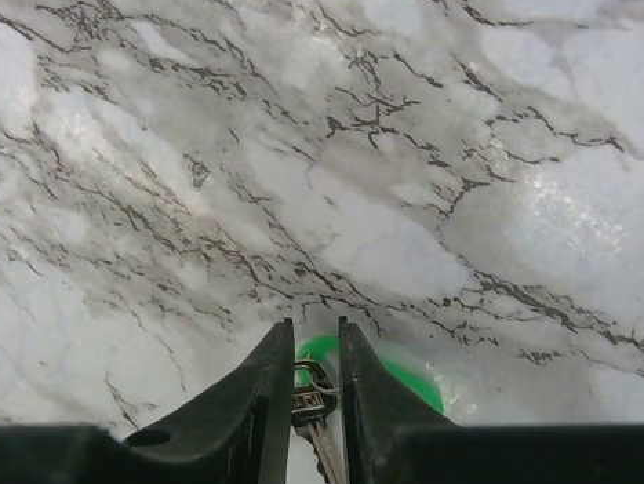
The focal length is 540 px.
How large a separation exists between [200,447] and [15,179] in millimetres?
140

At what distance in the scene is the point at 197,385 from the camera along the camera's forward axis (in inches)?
7.00

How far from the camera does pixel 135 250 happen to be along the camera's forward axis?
0.172 metres

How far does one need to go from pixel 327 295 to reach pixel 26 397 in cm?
11.4

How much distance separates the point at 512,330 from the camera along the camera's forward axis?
0.159 meters

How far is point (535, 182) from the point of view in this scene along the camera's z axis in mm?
150

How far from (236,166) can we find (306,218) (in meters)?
0.026

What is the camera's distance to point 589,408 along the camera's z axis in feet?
0.524

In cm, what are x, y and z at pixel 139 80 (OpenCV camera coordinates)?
(-5.3, -4.7, 16.1)

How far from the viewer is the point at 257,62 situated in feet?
0.508

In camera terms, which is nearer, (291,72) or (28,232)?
(291,72)

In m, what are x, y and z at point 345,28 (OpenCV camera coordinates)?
(0.006, -0.058, 0.150)

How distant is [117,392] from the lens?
0.600 ft

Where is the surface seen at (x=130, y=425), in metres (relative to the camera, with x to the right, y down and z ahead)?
(-0.066, 0.063, 0.185)

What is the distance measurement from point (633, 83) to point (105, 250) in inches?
6.32

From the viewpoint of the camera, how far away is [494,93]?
5.79 inches

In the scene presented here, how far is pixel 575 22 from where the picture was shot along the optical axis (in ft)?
0.462

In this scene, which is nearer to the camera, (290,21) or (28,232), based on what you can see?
(290,21)

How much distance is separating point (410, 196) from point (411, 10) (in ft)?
0.164

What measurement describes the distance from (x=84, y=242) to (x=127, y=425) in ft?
0.212

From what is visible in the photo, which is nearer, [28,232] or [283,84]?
[283,84]
